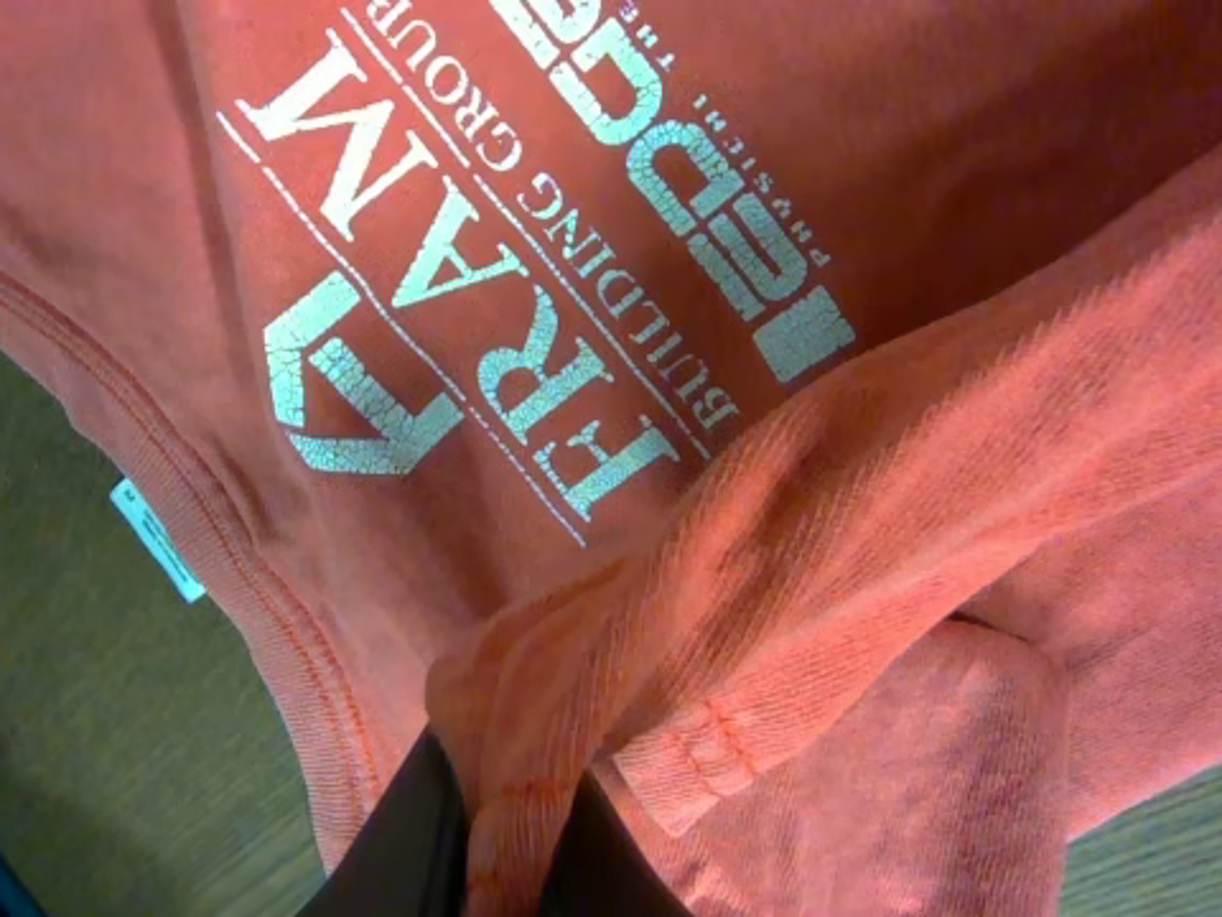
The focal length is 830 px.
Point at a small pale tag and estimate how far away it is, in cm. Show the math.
Location: (156, 541)
Edges: (117, 485), (198, 596)
Apparent size = sqrt((198 - 117)**2 + (596 - 485)**2) = 137 px
Physical size ~ 3.3 cm
Distance = focal length * physical size / apparent size = 830 * 3.3 / 137 = 20.0 cm
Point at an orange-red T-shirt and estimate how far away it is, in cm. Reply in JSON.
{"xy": [19, 177], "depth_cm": 18.0}
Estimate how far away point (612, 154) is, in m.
0.139
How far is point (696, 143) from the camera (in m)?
0.135
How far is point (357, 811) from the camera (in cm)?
20.4
